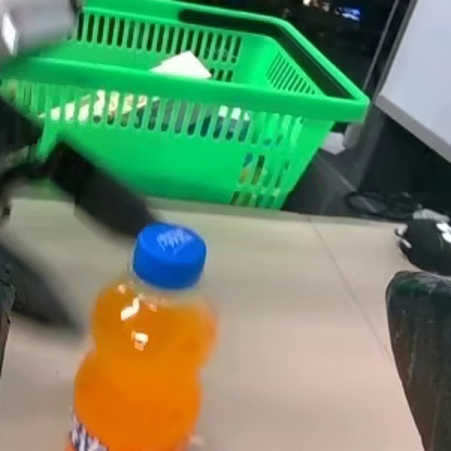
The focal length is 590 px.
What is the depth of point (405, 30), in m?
1.014
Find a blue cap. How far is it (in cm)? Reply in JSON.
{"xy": [169, 254], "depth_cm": 23.5}
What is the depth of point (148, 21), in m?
0.729
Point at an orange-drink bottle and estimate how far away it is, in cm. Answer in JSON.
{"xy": [136, 403], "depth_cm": 25.2}
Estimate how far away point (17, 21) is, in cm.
18.9
